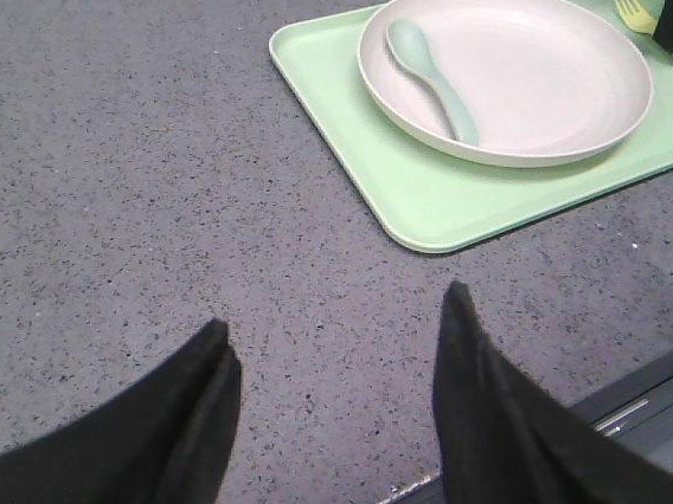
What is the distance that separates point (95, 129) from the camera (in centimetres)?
42.7

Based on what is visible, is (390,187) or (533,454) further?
(390,187)

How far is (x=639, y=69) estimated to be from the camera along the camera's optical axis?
1.447ft

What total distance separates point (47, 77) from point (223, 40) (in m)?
0.14

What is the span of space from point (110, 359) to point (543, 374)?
231 mm

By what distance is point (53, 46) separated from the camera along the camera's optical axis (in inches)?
19.30

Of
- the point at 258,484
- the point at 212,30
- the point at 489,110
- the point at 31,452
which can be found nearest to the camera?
the point at 31,452

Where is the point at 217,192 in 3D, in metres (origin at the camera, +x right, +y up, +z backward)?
(-0.080, 0.040, -0.391)

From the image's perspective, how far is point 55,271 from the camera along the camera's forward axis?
0.35m

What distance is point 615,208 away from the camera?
38.8 centimetres

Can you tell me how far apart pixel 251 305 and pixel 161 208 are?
0.10m

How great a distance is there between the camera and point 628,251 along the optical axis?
0.37 meters

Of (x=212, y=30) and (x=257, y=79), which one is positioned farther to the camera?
(x=212, y=30)

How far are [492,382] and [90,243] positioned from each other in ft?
1.06

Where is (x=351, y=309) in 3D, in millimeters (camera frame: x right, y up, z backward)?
(9, -33, -336)

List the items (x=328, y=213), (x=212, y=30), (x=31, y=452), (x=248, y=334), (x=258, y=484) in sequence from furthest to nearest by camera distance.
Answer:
(x=212, y=30) → (x=328, y=213) → (x=248, y=334) → (x=258, y=484) → (x=31, y=452)

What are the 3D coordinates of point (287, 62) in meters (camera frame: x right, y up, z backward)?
(-0.041, 0.157, -0.478)

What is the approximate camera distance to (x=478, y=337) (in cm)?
10.4

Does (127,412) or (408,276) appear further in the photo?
(408,276)

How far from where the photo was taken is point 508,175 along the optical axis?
40.2 centimetres

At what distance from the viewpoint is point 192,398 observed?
0.09 m

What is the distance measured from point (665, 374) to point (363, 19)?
0.37 metres

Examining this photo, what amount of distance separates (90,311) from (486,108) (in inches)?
12.29
